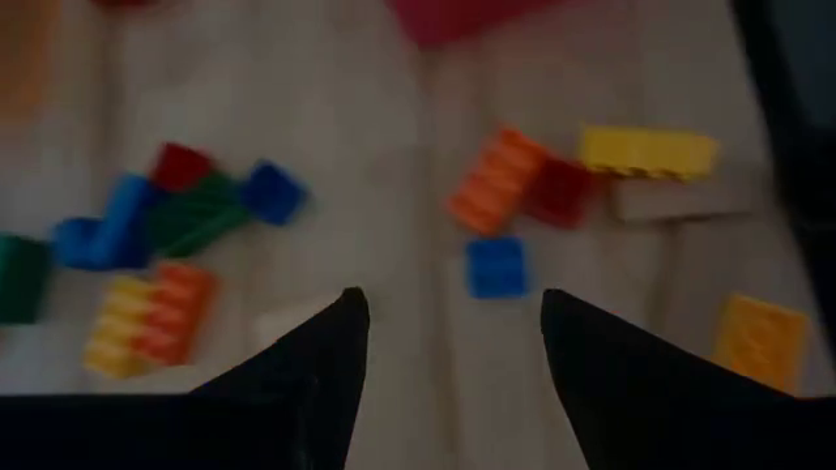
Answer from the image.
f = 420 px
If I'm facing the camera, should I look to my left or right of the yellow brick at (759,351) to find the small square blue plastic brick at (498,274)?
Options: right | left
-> right
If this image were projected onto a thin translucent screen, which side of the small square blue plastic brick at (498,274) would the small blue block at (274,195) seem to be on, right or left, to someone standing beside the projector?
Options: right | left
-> left
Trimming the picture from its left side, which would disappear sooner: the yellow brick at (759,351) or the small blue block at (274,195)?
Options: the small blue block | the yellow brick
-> the small blue block
